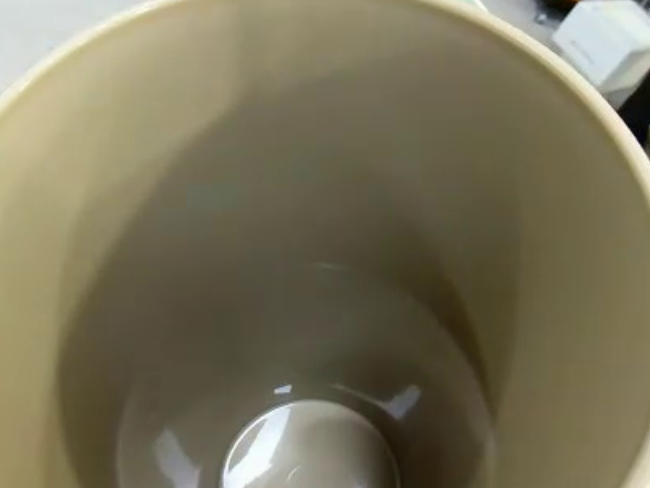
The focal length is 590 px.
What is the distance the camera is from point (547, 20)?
7.887ft

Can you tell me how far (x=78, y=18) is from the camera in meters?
1.866

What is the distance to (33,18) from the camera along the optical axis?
1838mm

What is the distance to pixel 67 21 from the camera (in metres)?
1.851

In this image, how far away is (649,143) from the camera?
80.02 inches
